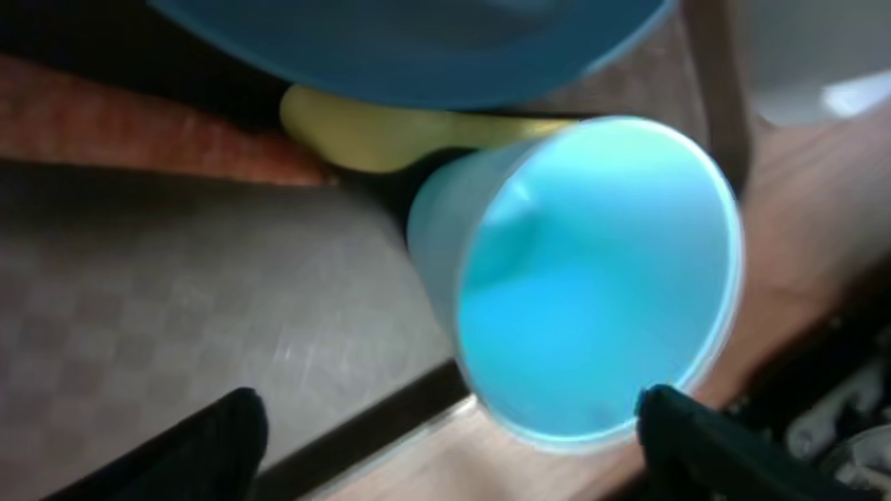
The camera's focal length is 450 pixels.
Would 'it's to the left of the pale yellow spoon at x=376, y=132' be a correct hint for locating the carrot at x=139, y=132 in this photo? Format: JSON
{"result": "yes"}
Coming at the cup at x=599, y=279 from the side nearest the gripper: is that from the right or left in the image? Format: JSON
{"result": "left"}
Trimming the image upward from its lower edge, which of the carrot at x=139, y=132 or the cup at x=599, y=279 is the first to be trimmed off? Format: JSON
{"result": "the cup"}
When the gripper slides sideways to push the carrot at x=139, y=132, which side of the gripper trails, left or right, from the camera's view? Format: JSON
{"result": "right"}
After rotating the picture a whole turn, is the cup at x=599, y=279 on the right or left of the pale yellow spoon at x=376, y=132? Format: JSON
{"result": "right"}
